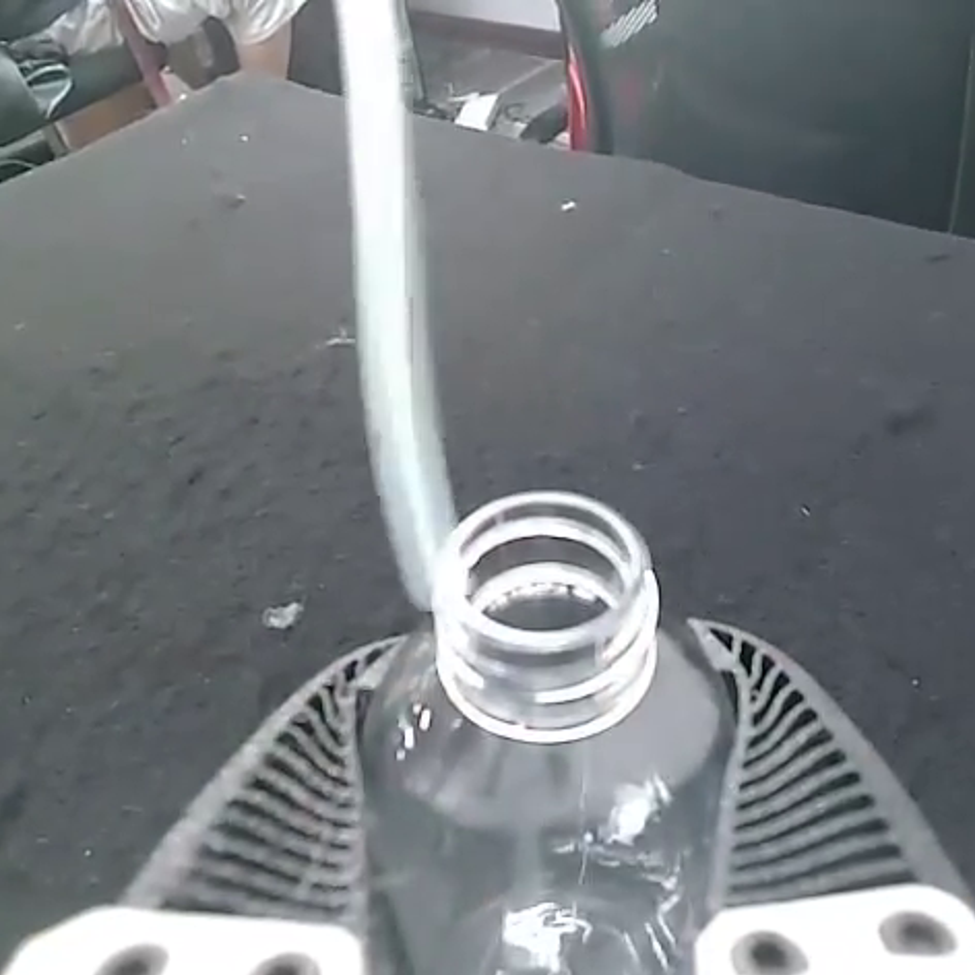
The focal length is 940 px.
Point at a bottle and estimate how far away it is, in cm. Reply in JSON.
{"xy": [550, 734], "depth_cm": 9.8}
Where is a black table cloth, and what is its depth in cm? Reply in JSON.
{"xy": [903, 453], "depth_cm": 33.1}
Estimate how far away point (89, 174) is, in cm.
53.0
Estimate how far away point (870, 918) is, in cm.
7.9
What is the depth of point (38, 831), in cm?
26.0
